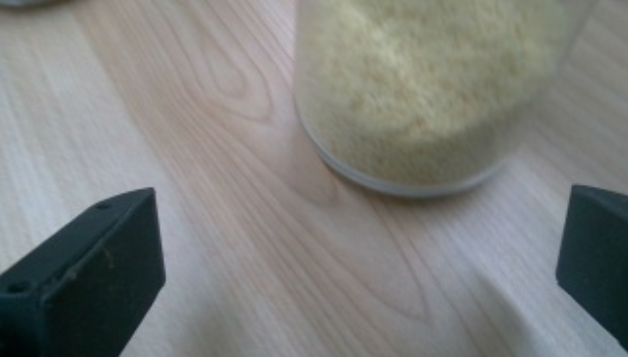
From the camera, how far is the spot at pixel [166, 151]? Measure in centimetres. ~15.5 centimetres
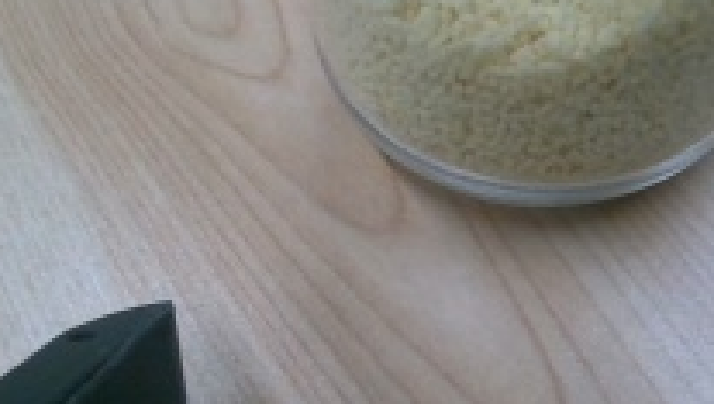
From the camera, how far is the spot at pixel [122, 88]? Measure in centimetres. ~16.3 centimetres
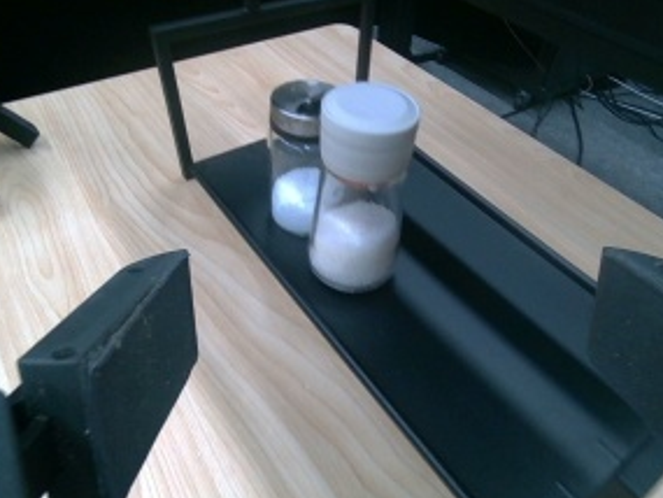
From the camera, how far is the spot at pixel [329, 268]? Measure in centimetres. ~34.8 centimetres
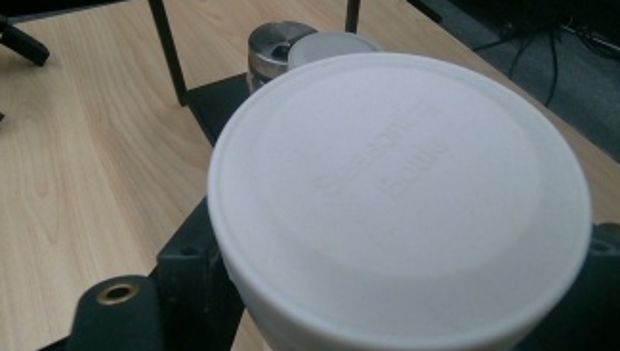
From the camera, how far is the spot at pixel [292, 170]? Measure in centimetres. ~7.1 centimetres
